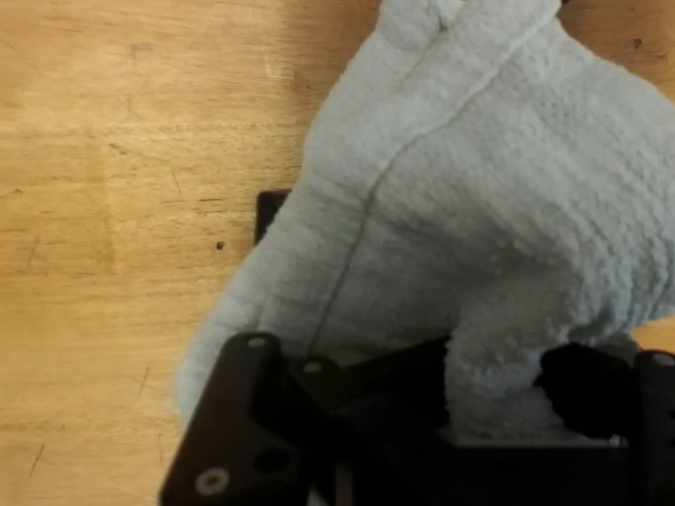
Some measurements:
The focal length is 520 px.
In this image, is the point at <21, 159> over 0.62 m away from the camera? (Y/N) N.
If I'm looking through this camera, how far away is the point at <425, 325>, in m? 0.145 m.
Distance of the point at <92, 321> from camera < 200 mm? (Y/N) N.
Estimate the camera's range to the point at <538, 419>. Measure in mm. Looks like 123 mm.
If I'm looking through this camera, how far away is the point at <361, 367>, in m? 0.121 m from the camera.
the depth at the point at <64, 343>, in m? Roughly 0.278 m.
